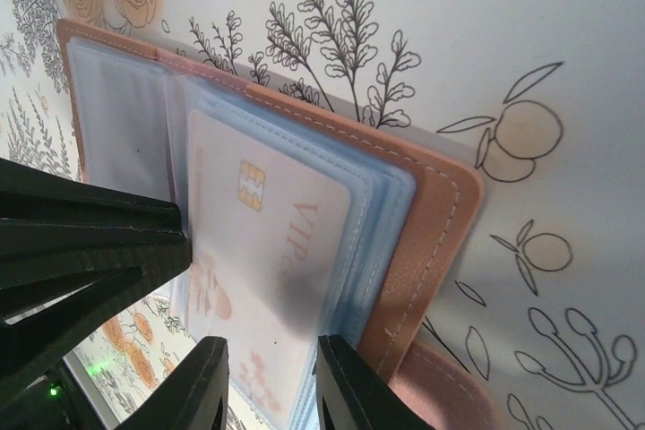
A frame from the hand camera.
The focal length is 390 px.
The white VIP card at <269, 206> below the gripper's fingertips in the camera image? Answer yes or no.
No.
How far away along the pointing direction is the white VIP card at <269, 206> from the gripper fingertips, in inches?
Roughly 0.5 in.
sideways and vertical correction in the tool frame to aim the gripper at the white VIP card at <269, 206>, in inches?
Left by 0.1 in and up by 1.4 in.
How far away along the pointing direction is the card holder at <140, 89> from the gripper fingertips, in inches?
Roughly 2.2 in.
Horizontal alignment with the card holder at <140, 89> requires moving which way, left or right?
Left!
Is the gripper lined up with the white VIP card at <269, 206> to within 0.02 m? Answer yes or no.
no
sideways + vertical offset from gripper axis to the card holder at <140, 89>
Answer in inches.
Left by 1.8 in and up by 2.2 in.
